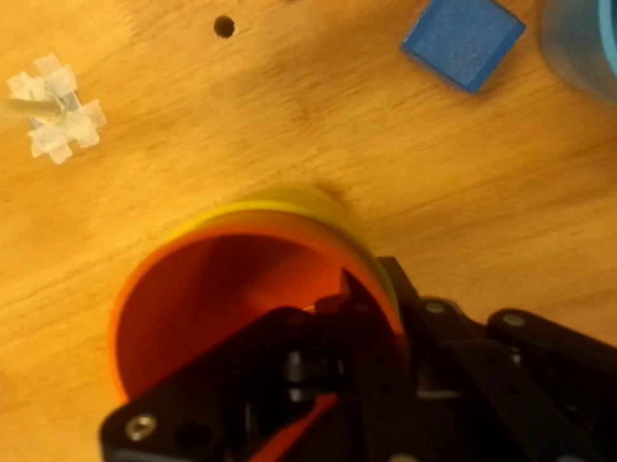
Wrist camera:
Does the point at 52,226 lie beyond 20 centimeters of the camera?
(a) No
(b) Yes
b
Give me the range from the camera to the point at 206,443.
(a) 23.1 centimeters
(b) 14.0 centimeters
(c) 8.5 centimeters
(d) 38.1 centimeters
c
how far away is the point at 241,99 from the camera in this shot
(a) 36.6 centimeters
(b) 22.2 centimeters
b
Find out if the point at 32,135 is farther than 50 centimeters from the camera
(a) Yes
(b) No
b
What's the distance from my viewpoint to the point at 62,414?
(a) 29.9 centimeters
(b) 45.1 centimeters
a
Tell me the distance from the camera to the point at 123,195.
(a) 47.4 centimeters
(b) 24.6 centimeters
b
